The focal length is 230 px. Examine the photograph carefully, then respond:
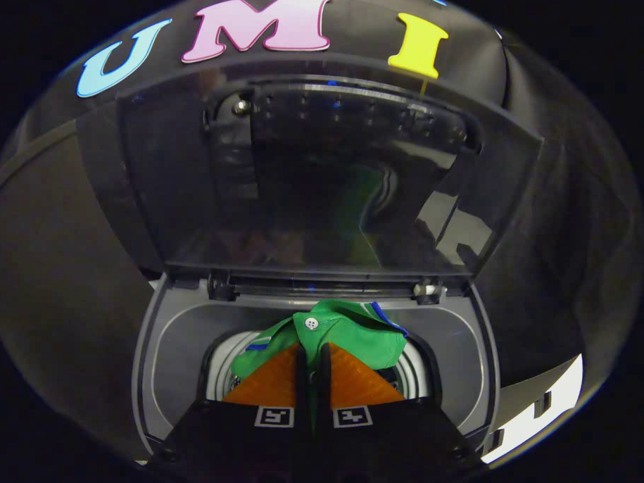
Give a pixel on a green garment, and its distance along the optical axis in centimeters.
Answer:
(353, 334), 14.9 centimeters

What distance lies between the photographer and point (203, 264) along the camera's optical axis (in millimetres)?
235

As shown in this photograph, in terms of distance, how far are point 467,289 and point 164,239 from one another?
39.0 centimetres

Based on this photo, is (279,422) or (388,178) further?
(388,178)

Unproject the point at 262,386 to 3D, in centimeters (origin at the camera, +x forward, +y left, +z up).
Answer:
(8.5, 2.7, -7.7)

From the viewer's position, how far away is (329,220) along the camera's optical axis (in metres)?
0.204

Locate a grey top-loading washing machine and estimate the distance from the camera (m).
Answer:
(170,344), 0.194 m

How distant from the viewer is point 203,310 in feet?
0.769

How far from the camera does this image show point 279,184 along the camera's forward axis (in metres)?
0.178

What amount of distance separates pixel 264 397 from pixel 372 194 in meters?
0.180

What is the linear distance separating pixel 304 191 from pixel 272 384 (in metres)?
0.157

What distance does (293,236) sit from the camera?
0.214 metres

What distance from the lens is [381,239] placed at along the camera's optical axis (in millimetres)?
222

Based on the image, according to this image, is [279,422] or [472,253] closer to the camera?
[279,422]

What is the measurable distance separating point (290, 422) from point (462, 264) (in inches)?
10.85

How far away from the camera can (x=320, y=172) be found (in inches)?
6.81

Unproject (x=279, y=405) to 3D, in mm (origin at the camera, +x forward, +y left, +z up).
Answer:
(69, 17, -76)

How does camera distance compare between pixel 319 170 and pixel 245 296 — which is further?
pixel 245 296

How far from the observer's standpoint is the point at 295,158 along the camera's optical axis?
164 mm
